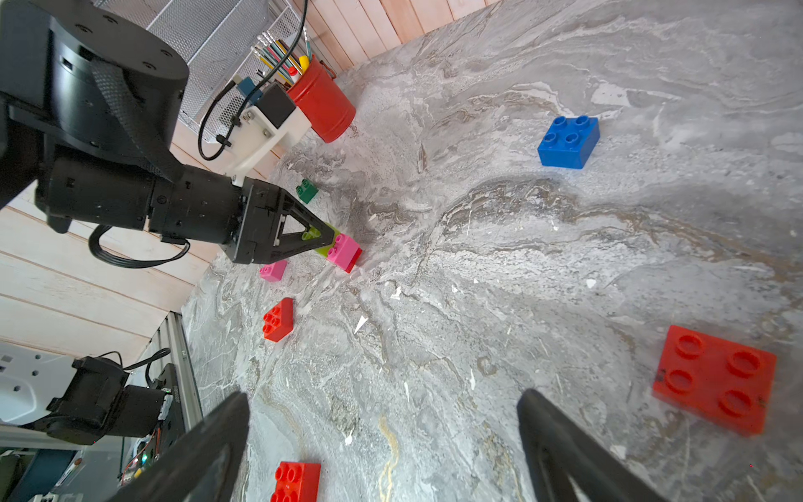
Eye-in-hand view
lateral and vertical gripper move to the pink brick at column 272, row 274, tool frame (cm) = left 17.9, down 14.1
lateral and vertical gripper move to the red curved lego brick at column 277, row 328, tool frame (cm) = left 13.9, down 15.5
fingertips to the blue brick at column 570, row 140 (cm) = 23.2
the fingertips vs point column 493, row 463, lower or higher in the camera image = higher
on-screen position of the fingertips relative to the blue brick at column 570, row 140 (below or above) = below
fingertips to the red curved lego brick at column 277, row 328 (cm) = 29.6
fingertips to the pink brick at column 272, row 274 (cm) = 38.3
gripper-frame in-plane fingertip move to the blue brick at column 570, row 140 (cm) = right 14.4, up 6.0
